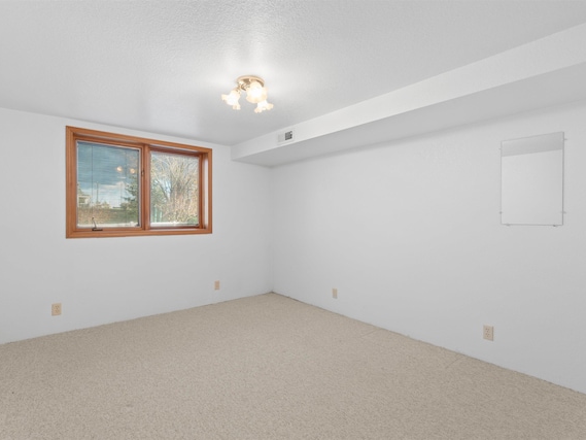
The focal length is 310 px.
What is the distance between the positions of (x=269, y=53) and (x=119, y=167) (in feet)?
8.61

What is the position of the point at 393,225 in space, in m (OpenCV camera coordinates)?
(1.07, 0.05, 3.29)

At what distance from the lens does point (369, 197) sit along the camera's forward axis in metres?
3.53

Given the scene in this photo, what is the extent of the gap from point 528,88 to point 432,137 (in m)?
1.00

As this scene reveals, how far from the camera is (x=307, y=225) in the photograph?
4310 millimetres

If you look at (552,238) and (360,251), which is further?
(360,251)

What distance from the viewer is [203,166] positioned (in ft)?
14.1

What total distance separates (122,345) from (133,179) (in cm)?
194

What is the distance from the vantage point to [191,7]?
1.53 m

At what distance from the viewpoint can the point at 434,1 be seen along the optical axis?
1.50 m

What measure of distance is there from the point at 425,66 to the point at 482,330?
7.02 feet

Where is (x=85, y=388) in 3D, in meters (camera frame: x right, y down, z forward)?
(-1.42, 1.16, 2.12)

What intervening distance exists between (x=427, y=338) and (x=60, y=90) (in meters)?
3.87

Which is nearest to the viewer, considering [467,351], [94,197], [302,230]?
[467,351]

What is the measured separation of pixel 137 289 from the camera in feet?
11.9

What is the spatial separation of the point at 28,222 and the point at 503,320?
4337 mm

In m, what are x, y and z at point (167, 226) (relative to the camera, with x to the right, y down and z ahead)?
(-1.65, 0.08, 4.06)

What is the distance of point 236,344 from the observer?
290cm

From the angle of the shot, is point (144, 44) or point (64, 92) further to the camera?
point (64, 92)

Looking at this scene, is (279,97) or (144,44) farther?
(279,97)

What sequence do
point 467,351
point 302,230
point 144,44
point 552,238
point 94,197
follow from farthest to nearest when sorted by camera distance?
point 302,230
point 94,197
point 467,351
point 552,238
point 144,44

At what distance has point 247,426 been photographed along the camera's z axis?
1.78 metres

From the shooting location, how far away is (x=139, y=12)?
1567 mm
